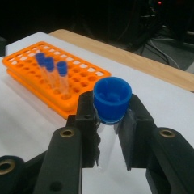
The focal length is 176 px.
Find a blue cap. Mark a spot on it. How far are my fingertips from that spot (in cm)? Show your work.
Where the fingertips would meet: at (103, 107), depth ≈ 11.2 cm
Blue cap: at (112, 97), depth ≈ 8.6 cm
Ahead = object depth - fingertip depth = 8.6 - 11.2 = -2.6 cm
Right of the fingertips ≈ 0.3 cm
Down from the fingertips ≈ -0.6 cm
Straight-line distance = √(ahead² + right² + down²) = √((-2.6)² + 0.3² + (-0.6)²) = 2.7 cm
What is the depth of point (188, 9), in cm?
139.2
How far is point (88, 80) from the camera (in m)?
0.337
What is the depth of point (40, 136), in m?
0.306
